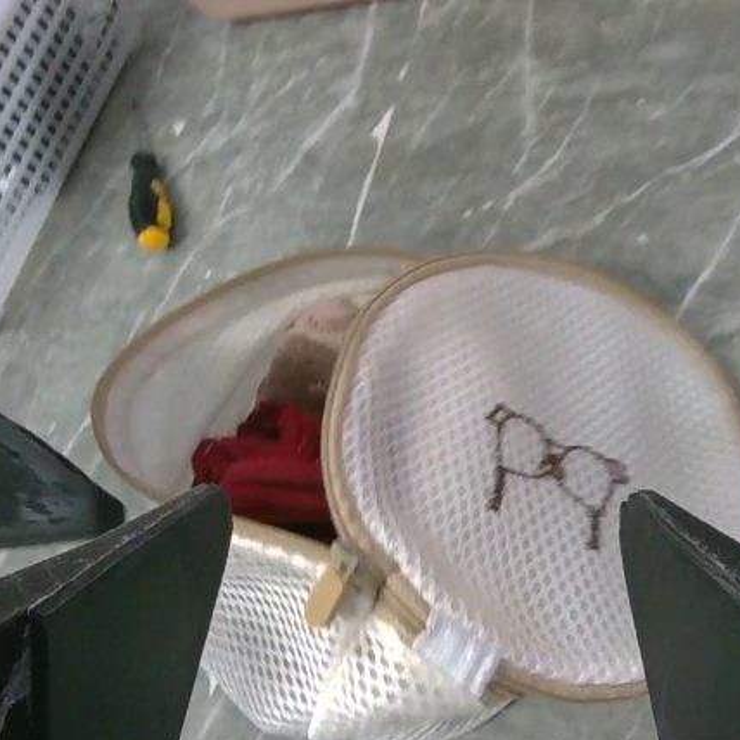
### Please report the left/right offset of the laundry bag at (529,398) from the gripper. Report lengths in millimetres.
It comes to 32 mm right.

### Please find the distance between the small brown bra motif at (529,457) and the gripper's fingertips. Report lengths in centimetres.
About 10.7 cm from the small brown bra motif at (529,457).

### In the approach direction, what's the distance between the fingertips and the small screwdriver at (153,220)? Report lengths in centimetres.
Still 30.7 cm.

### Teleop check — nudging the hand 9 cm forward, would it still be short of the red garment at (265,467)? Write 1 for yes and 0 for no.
0

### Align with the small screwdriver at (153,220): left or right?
left

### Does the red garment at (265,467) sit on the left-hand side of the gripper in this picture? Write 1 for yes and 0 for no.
1

